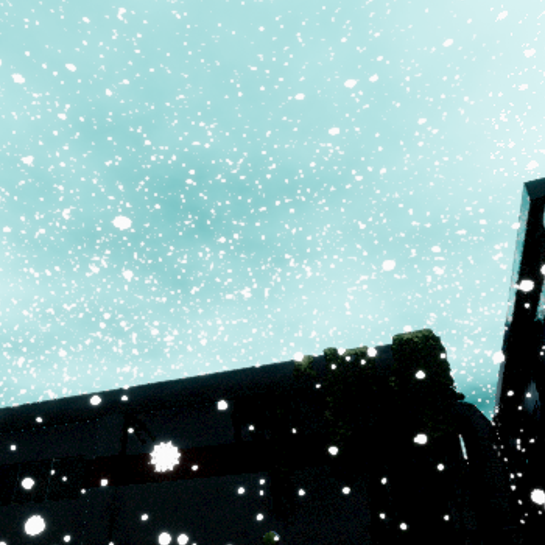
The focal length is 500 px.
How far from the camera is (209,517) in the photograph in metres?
14.6

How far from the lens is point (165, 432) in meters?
16.6

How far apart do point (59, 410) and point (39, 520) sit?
50.1 feet

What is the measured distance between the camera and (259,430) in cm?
1551

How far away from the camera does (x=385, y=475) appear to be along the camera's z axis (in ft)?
44.8

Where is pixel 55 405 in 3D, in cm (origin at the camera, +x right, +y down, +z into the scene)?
(-837, 521, 1849)

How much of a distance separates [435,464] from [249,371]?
6.47 meters

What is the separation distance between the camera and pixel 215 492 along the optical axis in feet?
49.0

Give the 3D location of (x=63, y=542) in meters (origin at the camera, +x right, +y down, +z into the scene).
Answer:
(-6.98, 9.03, 15.62)

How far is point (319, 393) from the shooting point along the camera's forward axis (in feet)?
51.2

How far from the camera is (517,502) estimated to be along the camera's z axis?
28.2 meters

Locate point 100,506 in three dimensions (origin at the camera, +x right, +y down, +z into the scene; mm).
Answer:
(-5706, 7806, 15663)

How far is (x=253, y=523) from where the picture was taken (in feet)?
46.2

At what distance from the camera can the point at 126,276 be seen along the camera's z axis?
890 cm
